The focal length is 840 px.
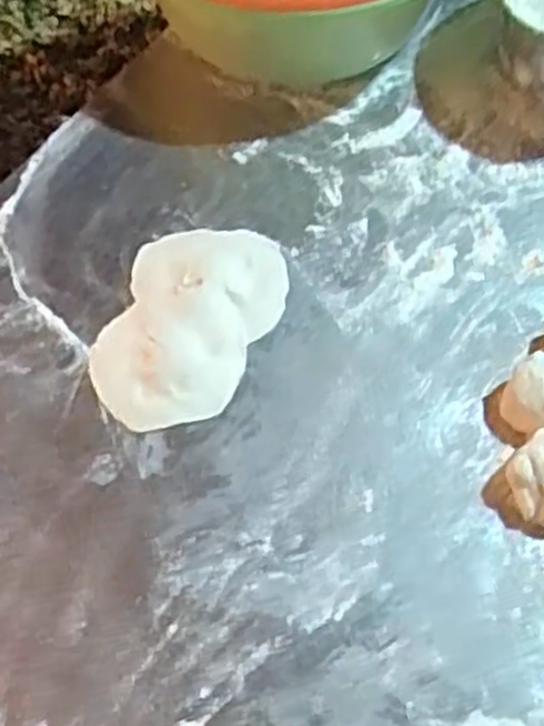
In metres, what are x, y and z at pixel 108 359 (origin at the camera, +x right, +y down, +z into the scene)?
(-0.104, -0.002, 0.546)

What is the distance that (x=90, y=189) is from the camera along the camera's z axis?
24.05 inches

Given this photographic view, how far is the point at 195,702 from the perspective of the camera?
1.484 ft

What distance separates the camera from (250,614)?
0.473 meters

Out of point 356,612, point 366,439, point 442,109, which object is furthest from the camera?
point 442,109

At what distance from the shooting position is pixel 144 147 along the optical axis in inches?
24.95

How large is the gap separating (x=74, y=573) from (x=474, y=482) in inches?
9.45

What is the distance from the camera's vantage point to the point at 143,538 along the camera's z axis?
495 mm

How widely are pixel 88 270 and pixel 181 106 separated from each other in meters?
0.155

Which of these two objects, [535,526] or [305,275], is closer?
[535,526]

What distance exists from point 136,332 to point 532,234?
279 millimetres

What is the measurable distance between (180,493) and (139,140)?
10.89 inches

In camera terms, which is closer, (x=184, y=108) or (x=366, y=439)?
(x=366, y=439)

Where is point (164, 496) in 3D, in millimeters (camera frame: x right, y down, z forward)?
(-64, 80, 507)

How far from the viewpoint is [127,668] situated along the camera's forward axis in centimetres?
46.3

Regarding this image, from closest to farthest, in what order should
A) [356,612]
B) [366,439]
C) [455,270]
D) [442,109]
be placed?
[356,612] < [366,439] < [455,270] < [442,109]

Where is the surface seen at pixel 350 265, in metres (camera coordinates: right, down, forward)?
(0.054, -0.066, 0.576)

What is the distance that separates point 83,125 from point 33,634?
367mm

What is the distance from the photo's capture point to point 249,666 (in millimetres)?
459

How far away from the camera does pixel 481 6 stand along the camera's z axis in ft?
2.221

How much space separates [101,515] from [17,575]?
0.186ft

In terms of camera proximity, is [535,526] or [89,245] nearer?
[535,526]

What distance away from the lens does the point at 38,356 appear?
1.815ft
